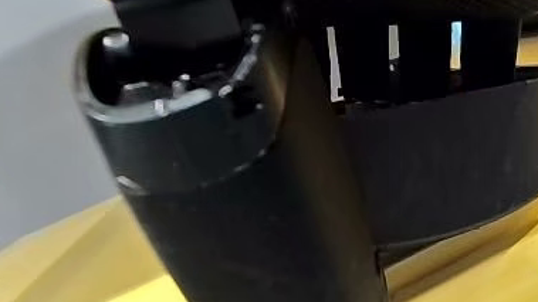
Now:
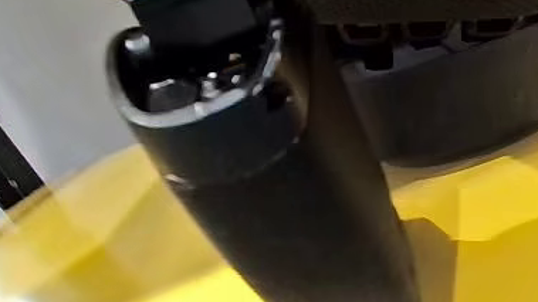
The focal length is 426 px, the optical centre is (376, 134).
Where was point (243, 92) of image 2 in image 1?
moved
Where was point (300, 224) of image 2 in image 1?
on the gripper
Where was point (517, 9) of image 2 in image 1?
on the gripper
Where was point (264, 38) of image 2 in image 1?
on the gripper
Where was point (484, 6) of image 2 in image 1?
on the gripper
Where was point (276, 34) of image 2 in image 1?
on the gripper
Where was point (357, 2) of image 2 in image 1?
on the gripper
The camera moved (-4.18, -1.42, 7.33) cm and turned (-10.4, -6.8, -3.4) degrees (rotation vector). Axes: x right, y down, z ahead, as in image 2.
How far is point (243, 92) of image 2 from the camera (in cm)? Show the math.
In image 1: it moved, so can't triangulate
Depth ≈ 5.3 cm
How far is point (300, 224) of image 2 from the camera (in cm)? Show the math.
In image 1: it moves with the camera, so can't triangulate
Depth ≈ 6.3 cm
